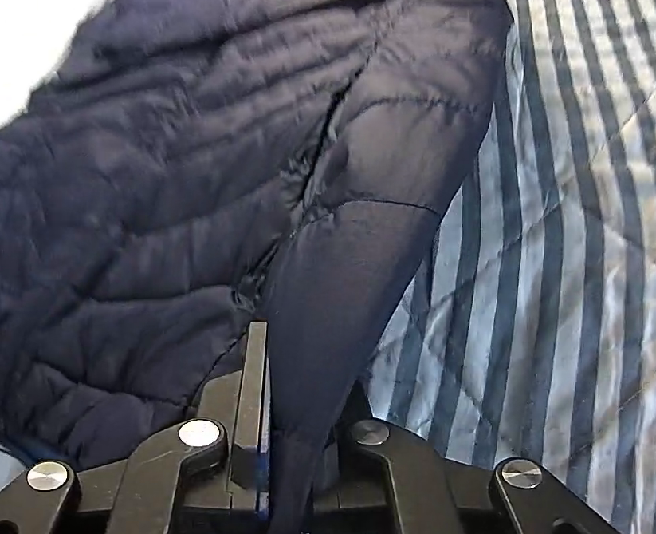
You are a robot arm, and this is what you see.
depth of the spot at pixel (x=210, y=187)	30.2 cm
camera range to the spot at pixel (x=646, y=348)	18.5 cm
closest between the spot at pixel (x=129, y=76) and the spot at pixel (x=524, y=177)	the spot at pixel (x=524, y=177)
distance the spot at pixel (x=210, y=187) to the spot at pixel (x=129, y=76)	22.8 cm
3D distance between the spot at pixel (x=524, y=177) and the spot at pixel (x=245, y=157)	16.9 cm
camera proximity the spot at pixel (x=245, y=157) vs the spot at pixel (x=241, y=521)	the spot at pixel (x=241, y=521)
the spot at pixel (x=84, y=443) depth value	23.4 cm
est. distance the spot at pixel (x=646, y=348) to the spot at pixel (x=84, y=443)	28.2 cm
